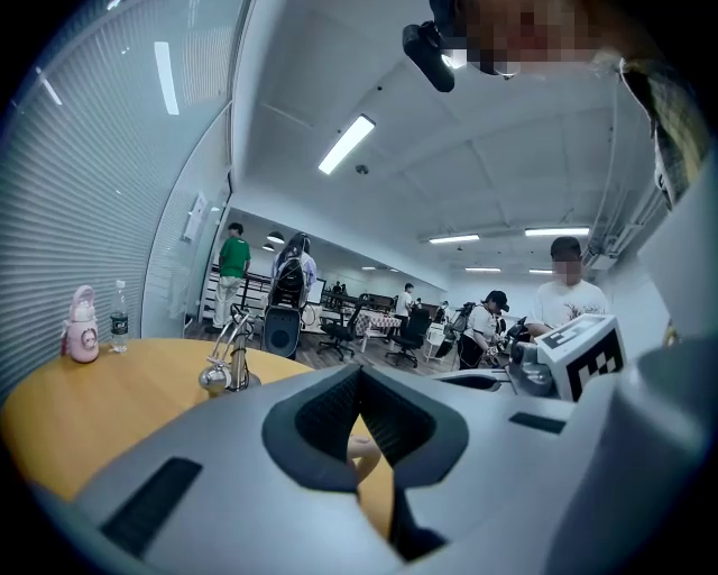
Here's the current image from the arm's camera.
camera distance point (357,193) minus point (450,181):
1.2 m
camera distance point (454,268) minus point (506,220):
2.4 m
camera range to point (254,338):
2.6 m
point (497,184) camera distance:
2.4 m
point (357,193) to point (259,207) straight line:
2.4 m
point (259,207) camera distance:
2.9 m
measured distance point (254,338) to point (506,220):
6.0 m
